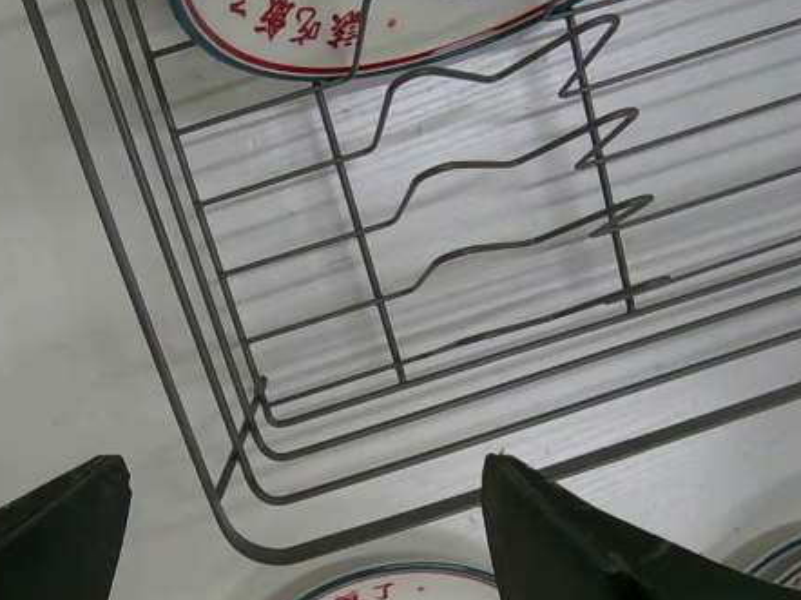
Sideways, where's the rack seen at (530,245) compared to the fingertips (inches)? 4.0in right.
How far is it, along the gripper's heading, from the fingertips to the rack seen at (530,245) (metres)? 0.182m.
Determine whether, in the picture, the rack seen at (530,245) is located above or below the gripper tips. Above.
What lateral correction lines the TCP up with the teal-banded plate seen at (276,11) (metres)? 0.011m left.
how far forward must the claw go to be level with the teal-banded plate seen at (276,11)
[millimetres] 172mm.
